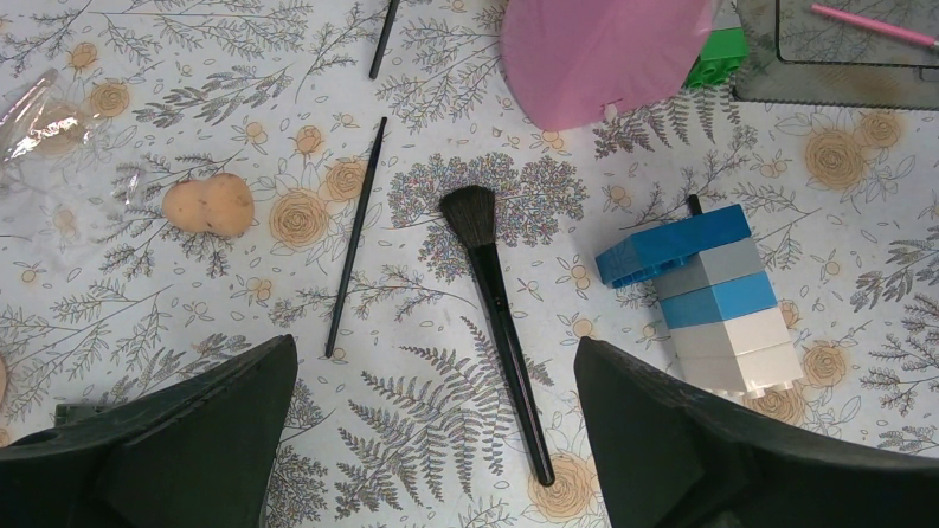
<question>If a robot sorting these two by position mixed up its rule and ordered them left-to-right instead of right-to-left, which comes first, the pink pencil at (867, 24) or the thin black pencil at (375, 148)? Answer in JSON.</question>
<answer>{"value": "the thin black pencil"}</answer>
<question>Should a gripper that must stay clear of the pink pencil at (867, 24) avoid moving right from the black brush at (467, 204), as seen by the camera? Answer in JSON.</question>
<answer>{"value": "yes"}</answer>
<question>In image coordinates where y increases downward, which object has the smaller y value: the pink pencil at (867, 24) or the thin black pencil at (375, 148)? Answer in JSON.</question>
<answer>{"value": "the pink pencil"}</answer>
